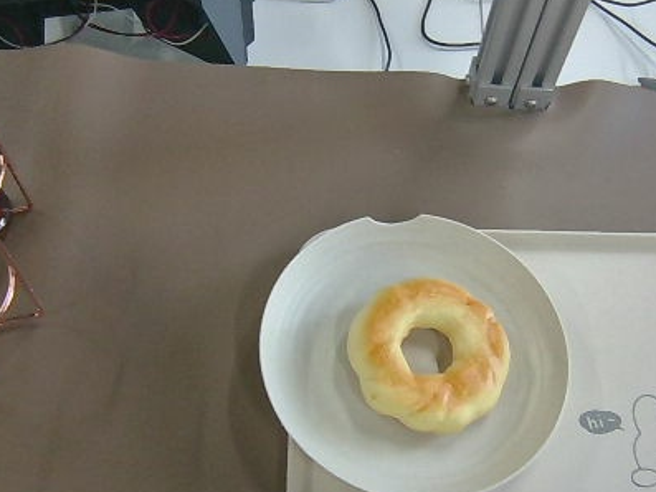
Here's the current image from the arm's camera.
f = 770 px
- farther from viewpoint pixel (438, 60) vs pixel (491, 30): pixel (438, 60)
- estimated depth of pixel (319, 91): 63 cm
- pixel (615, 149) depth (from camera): 61 cm
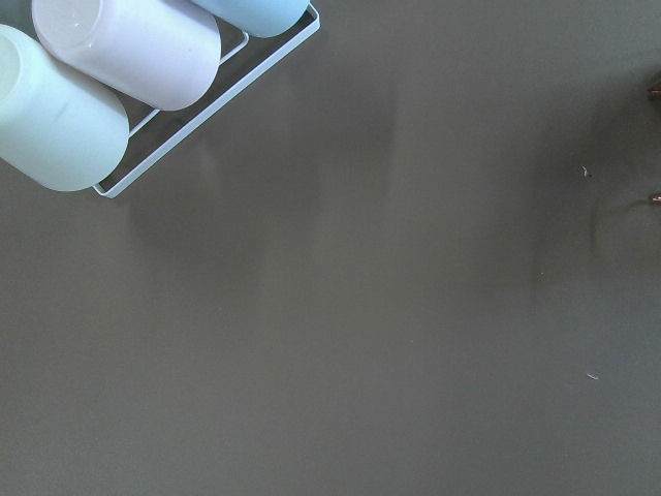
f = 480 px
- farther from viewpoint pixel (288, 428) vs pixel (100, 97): pixel (288, 428)
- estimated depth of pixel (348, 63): 40 cm
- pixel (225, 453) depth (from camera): 38 cm
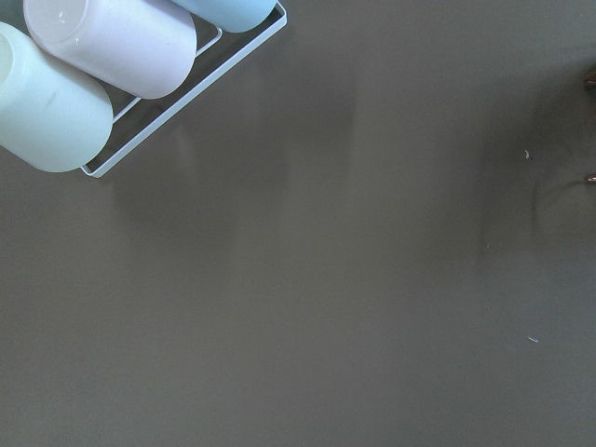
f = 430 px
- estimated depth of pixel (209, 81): 39 cm
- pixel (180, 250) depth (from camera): 39 cm
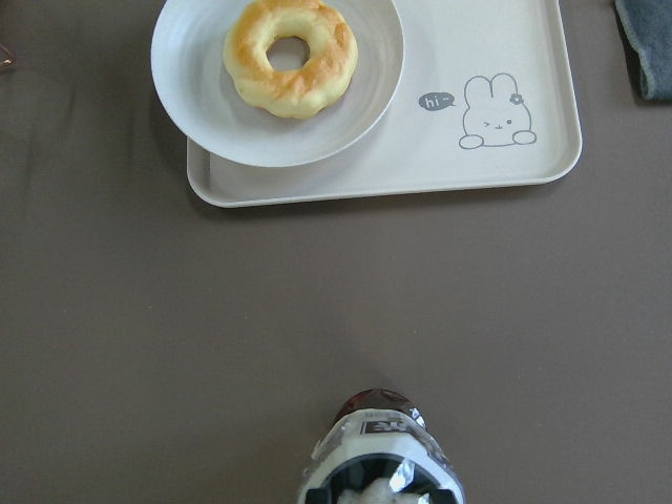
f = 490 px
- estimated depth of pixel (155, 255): 39 cm
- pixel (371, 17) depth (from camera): 40 cm
